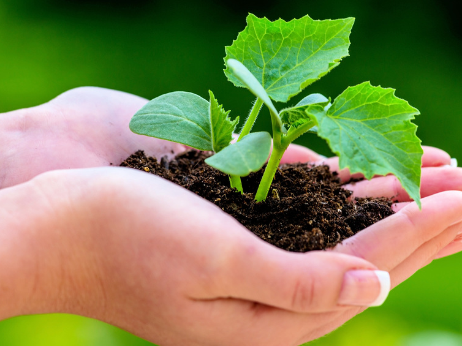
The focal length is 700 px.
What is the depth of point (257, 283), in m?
0.222
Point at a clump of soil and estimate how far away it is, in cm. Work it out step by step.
Location: (285, 207)
Endpoints: (123, 163), (390, 214)
Size in pixels = √((390 - 123)² + (214 - 163)²) = 272 px
Real size ≈ 10.9 cm
Depth = focal length · real size / size in pixels = 700 · 10.9 / 272 = 28.1 cm
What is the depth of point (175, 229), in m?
0.228
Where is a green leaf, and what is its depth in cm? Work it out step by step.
Location: (288, 52)
Endpoints: (225, 60), (348, 41)
Size in pixels = √((348 - 225)² + (60 - 41)²) = 124 px
Real size ≈ 5.1 cm
Depth = focal length · real size / size in pixels = 700 · 5.1 / 124 = 28.8 cm
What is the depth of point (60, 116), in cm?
34.5
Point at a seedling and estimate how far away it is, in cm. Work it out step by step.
Location: (279, 79)
Endpoints: (149, 101), (416, 126)
Size in pixels = √((416 - 149)² + (126 - 101)²) = 268 px
Real size ≈ 10.4 cm
Depth = focal length · real size / size in pixels = 700 · 10.4 / 268 = 27.2 cm
